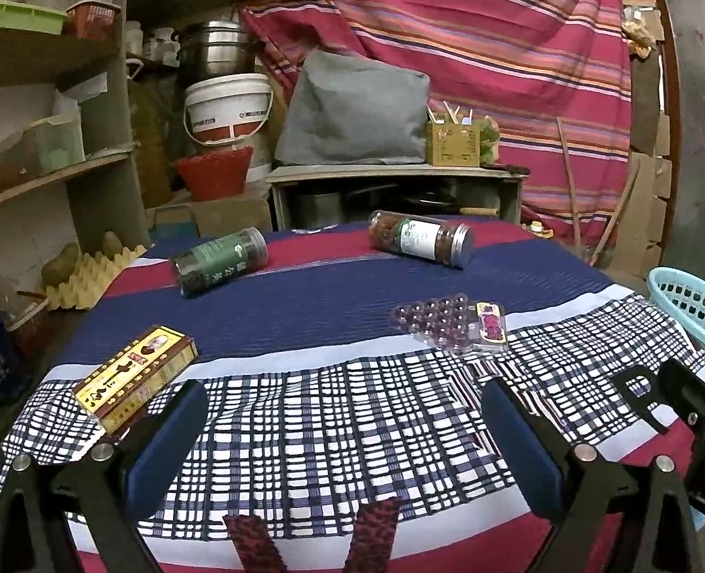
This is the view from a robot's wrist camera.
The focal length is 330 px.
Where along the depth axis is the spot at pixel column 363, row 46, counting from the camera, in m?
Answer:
approx. 1.030 m
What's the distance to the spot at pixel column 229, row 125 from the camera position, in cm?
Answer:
approx. 92.0 cm
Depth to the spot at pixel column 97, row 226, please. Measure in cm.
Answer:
approx. 73.0 cm
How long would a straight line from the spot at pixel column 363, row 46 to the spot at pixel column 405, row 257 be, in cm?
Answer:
approx. 103.3 cm
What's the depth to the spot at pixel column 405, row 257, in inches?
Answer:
approx. 18.4 in
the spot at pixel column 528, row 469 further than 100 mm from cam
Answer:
no
